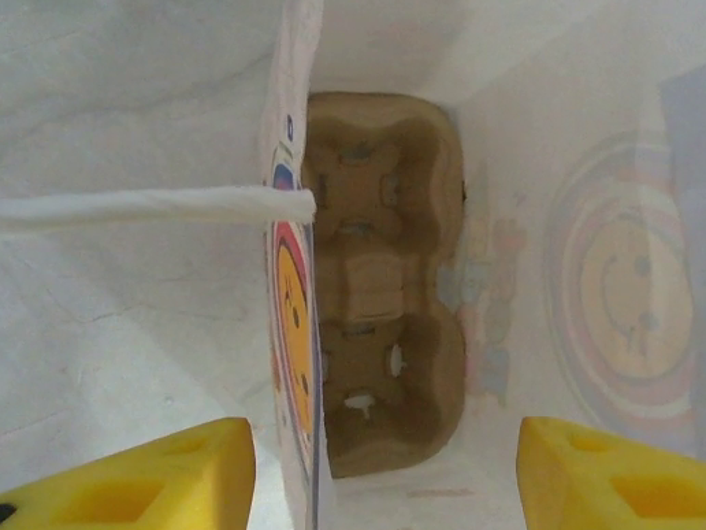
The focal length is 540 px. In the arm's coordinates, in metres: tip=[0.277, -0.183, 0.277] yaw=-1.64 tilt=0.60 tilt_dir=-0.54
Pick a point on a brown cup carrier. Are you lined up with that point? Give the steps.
Brown cup carrier: pixel (383, 152)
Where the gripper would land if it went straight down: (260, 328)
Gap right in the image: about 0.070 m
Gap up in the image: about 0.107 m
Image right, in the arm's axes = (cos(yaw), sin(yaw)) = (cos(-1.64), sin(-1.64)) = (-0.069, -0.998)
Image up, in the arm's axes = (-sin(yaw), cos(yaw)) = (0.998, -0.069)
Move = gap right * image right + gap up * image up = 0.070 * (-0.069, -0.998) + 0.107 * (0.998, -0.069) = (0.102, -0.077) m
Target = tip + move = (0.277, -0.183) + (0.102, -0.077) = (0.379, -0.260) m
Distance to move = sqrt(0.102^2 + (-0.077)^2) = 0.128 m
Lined up (within 0.02 m)? 0.128 >= 0.02, so no
